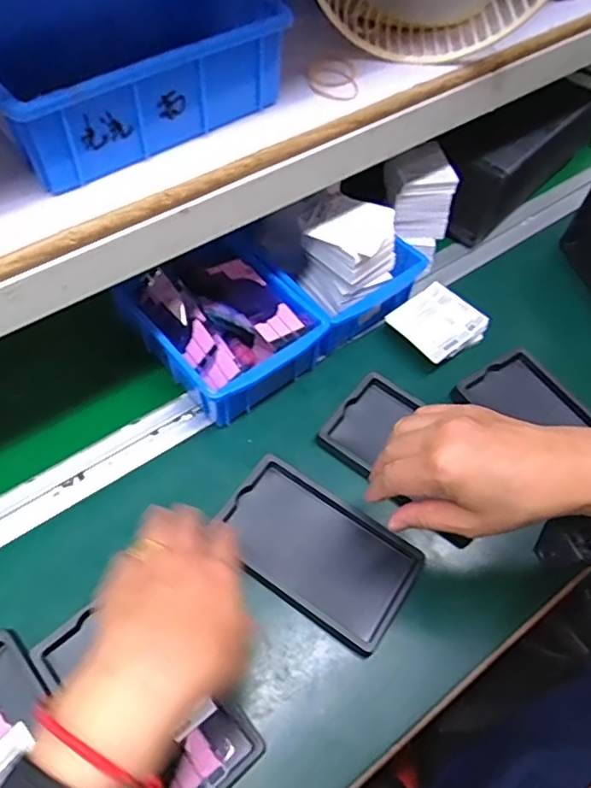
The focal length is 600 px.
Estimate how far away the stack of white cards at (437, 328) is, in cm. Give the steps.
Edge pixels: (411, 297), (468, 347)
Real size ≈ 7.8 cm
Apparent size = √((468 − 411)² + (347 − 297)²) = 76 px
Distance = focal length × real size / apparent size = 600 × 7.8 / 76 = 61.6 cm
